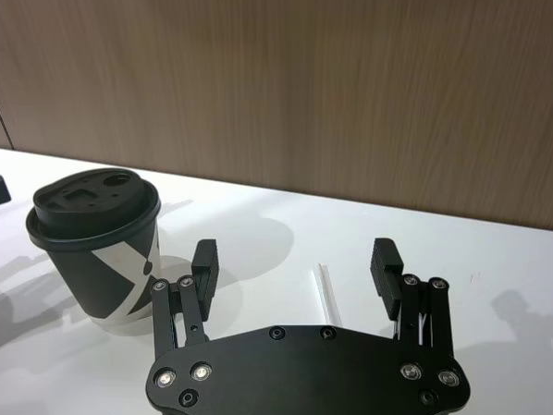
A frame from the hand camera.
Prompt: Please compare the spot at (273,134) and the spot at (150,335) and say which is nearer to the camera.
Response: spot at (150,335)

Prompt: Please compare the spot at (256,304) and the spot at (106,9) and say which is nearer to the camera.
Response: spot at (256,304)

Prompt: Please compare the spot at (154,134) and the spot at (134,296) and say which is nearer to the camera.
Response: spot at (134,296)

Prompt: Please compare the straw at (325,293) and the spot at (235,108) and say which is nearer to the camera.
Response: straw at (325,293)

